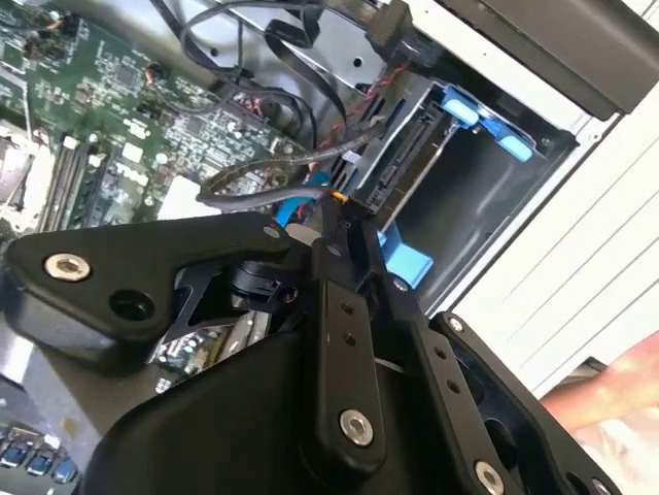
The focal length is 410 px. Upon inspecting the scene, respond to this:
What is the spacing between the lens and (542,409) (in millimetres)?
97

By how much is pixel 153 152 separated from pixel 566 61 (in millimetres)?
289

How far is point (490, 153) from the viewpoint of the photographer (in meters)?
0.246

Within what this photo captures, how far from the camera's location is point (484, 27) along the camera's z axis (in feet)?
0.503

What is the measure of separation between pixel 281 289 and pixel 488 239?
0.135 meters

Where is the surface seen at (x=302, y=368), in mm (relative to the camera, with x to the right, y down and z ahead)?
(-5, 25, 82)

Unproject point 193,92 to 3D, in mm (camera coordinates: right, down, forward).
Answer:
(-102, -116, 307)

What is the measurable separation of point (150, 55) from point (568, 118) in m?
0.282

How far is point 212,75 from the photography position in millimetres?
311

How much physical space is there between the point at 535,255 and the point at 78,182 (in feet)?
1.318

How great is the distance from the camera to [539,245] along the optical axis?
0.380 m

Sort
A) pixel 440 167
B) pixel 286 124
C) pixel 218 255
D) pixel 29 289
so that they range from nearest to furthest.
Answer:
1. pixel 29 289
2. pixel 218 255
3. pixel 440 167
4. pixel 286 124

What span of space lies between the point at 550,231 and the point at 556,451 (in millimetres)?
332

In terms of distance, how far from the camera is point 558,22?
0.497 feet

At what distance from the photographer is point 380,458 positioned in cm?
6.4

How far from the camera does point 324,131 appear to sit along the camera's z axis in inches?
12.78

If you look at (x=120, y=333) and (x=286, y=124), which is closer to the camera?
(x=120, y=333)

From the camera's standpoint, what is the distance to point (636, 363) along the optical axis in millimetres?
585

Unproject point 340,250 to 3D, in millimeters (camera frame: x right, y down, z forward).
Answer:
(4, 1, 124)

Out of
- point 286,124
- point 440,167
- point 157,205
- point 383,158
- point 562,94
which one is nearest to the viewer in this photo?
point 562,94

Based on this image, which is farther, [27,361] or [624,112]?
[624,112]

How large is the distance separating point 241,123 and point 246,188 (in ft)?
0.173

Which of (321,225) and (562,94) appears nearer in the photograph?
(321,225)
